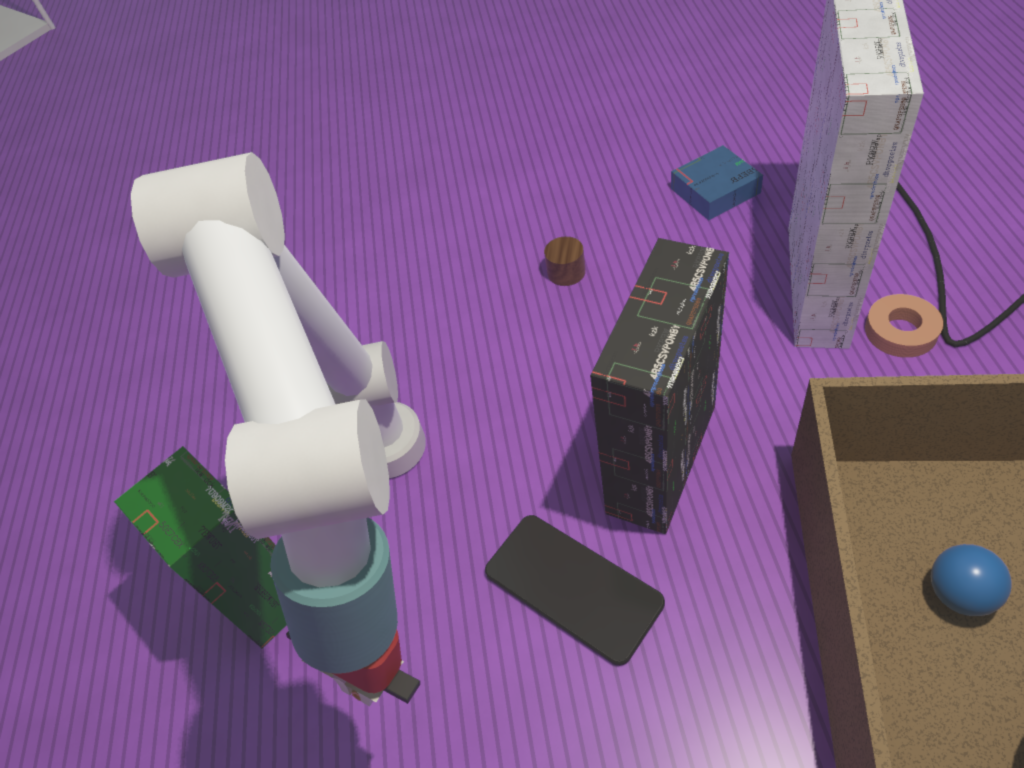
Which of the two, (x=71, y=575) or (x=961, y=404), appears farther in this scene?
(x=71, y=575)

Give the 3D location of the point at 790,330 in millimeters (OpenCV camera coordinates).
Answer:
(295, -57, 855)

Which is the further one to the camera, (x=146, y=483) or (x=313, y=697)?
(x=313, y=697)

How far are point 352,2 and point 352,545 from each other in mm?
1288

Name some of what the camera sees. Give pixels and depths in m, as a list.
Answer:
- box (659,382): 0.574 m

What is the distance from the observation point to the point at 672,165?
1043 millimetres

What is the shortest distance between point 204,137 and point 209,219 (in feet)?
3.01

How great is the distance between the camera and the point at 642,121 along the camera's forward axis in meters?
1.11

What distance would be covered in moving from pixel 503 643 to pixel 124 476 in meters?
0.46

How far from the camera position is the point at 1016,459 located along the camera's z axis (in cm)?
72.4

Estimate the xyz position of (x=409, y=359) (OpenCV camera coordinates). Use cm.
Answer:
(-11.5, -2.8, 90.7)

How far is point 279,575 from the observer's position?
43.4 cm

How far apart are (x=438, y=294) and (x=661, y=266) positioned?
38.2 cm

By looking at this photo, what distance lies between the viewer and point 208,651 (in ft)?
2.40

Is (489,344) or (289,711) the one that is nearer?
(289,711)

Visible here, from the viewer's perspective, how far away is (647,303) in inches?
24.44

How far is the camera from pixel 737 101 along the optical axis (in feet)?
3.62

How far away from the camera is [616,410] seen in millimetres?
609
